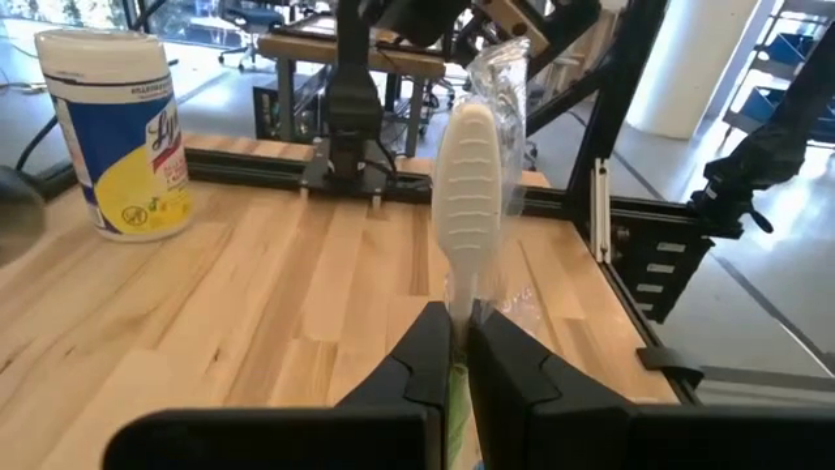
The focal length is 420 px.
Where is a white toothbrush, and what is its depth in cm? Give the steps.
Position in the image: (467, 165)
Opposite edges: (435, 225), (499, 225)
Size in pixels = 499 - 435 = 64 px
Real size ≈ 1.2 cm
Distance from the camera = focal length * real size / size in pixels = 420 * 1.2 / 64 = 7.9 cm
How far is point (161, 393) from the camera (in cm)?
32.9
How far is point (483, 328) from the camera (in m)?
0.09
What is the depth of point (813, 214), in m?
3.21
